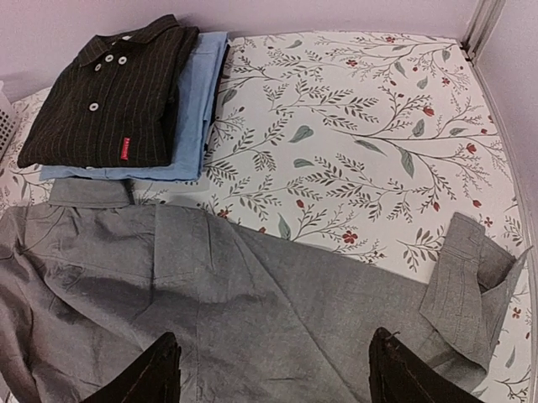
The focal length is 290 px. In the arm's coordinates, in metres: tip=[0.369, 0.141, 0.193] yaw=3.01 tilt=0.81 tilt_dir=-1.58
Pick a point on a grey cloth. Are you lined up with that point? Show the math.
Grey cloth: pixel (273, 318)
Where the gripper would land if lowered vertically: (298, 318)
Error right in the picture ≈ -0.024 m
Error up in the picture ≈ 0.001 m
Picture right, in the arm's axes = (cos(yaw), sin(yaw)) = (cos(3.01), sin(3.01)) = (-0.991, 0.131)
Picture up, in the arm's axes = (-sin(yaw), cos(yaw)) = (-0.131, -0.991)
Move = error right * picture right + error up * picture up = -0.024 * (-0.991, 0.131) + 0.001 * (-0.131, -0.991) = (0.024, -0.004) m
Goal = tip + move = (0.369, 0.141) + (0.024, -0.004) = (0.393, 0.137) m
Length of the move = sqrt(0.024^2 + (-0.004)^2) = 0.024 m
Lined up (within 0.02 m)? 0.024 >= 0.02, so no
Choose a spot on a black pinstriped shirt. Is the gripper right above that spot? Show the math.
Black pinstriped shirt: pixel (109, 111)
Where the gripper would land if lowered vertically: (298, 318)
Error right in the picture ≈ -0.199 m
Error up in the picture ≈ 0.217 m
Picture right, in the arm's axes = (cos(yaw), sin(yaw)) = (cos(3.01), sin(3.01)) = (-0.991, 0.131)
Picture up, in the arm's axes = (-sin(yaw), cos(yaw)) = (-0.131, -0.991)
Move = error right * picture right + error up * picture up = -0.199 * (-0.991, 0.131) + 0.217 * (-0.131, -0.991) = (0.169, -0.241) m
Goal = tip + move = (0.369, 0.141) + (0.169, -0.241) = (0.538, -0.100) m
Length of the move = sqrt(0.169^2 + (-0.241)^2) = 0.294 m
Lined up (within 0.02 m)? 0.294 >= 0.02, so no
